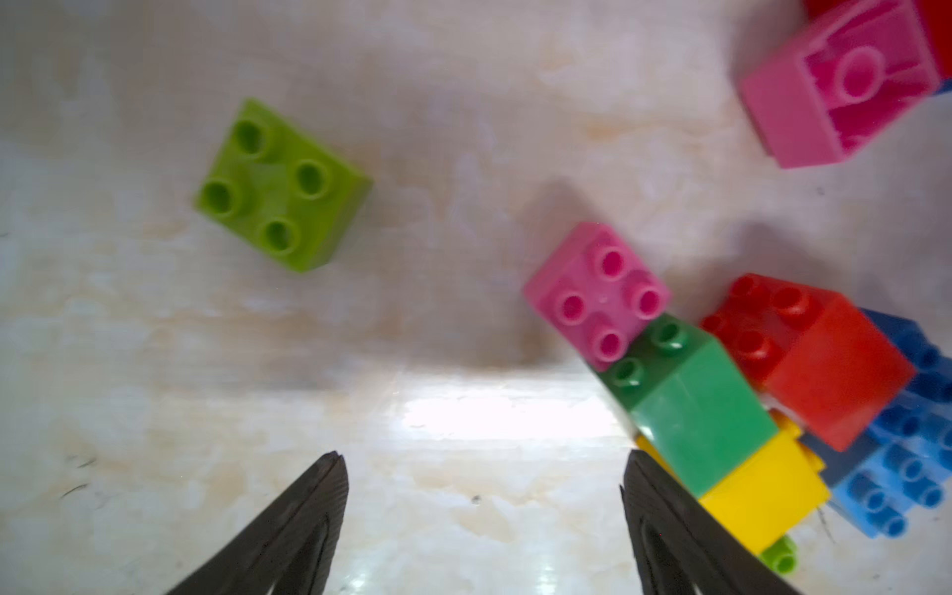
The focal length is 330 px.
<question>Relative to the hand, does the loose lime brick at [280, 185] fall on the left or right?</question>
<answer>left</answer>
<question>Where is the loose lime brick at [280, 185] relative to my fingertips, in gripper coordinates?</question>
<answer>2.0 inches left, then 2.8 inches up, then 1.0 inches forward</answer>
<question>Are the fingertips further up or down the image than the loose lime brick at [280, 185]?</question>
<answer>down</answer>
